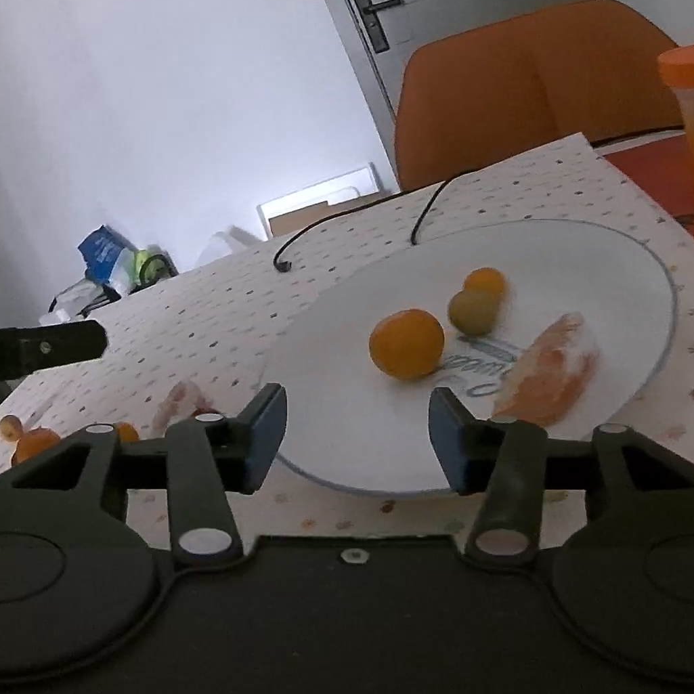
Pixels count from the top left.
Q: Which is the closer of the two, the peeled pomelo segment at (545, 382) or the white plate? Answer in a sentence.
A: The peeled pomelo segment is closer.
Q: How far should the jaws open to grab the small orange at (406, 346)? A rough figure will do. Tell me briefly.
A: Approximately 4 cm.
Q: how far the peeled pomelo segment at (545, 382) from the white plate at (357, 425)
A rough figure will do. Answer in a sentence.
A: The distance is about 9 cm.
